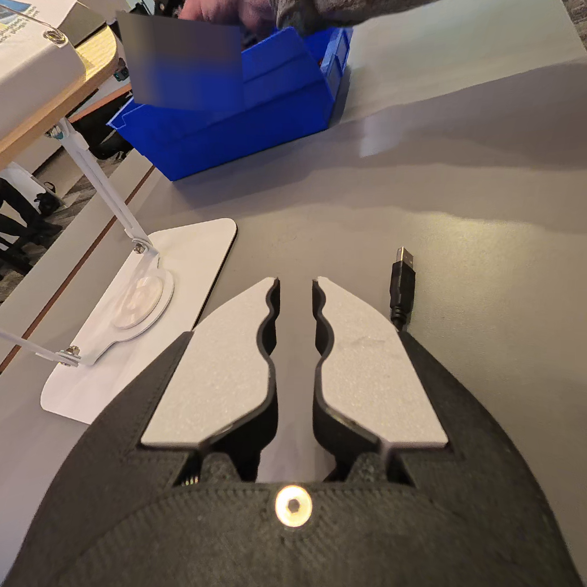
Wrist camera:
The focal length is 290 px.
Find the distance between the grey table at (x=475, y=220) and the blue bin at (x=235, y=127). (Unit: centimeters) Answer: Straight line: 30.2 cm.
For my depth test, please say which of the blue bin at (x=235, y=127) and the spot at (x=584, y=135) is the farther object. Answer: The blue bin at (x=235, y=127) is farther.
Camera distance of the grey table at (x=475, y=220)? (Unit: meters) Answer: That's 0.195 m.
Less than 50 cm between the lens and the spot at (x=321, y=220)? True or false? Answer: True
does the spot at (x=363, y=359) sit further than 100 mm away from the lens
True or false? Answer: False
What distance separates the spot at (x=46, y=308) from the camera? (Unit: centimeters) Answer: Roughly 40.6 cm.
